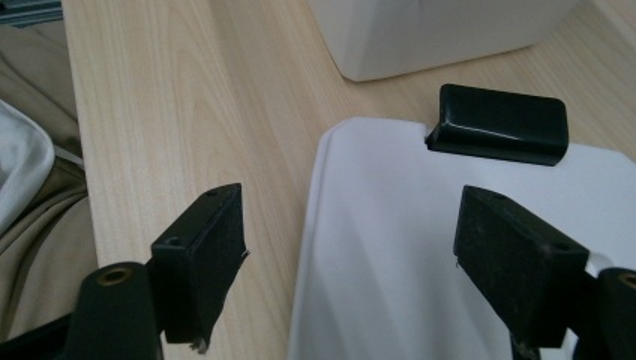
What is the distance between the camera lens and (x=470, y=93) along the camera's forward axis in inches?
6.56

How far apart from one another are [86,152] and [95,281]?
0.159 meters

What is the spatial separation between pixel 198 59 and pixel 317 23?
8.8 cm

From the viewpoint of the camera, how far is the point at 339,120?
0.683ft

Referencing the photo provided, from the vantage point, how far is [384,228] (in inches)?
6.09

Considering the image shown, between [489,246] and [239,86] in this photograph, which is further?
[239,86]

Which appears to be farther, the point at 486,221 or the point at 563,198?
the point at 563,198

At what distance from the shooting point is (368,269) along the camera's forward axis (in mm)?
147

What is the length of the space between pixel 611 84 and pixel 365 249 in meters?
0.232

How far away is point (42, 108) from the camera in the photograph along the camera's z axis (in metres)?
0.292

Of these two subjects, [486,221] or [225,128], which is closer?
[486,221]

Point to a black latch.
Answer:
(500, 123)

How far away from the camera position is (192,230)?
7.5 cm

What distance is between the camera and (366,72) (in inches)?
8.05

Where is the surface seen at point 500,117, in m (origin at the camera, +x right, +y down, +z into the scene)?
(0.092, -0.031, 0.164)

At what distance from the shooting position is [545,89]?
23.0 cm

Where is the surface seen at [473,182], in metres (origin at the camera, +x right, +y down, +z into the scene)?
(0.079, 0.001, 0.166)

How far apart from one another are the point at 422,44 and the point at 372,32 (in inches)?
1.53
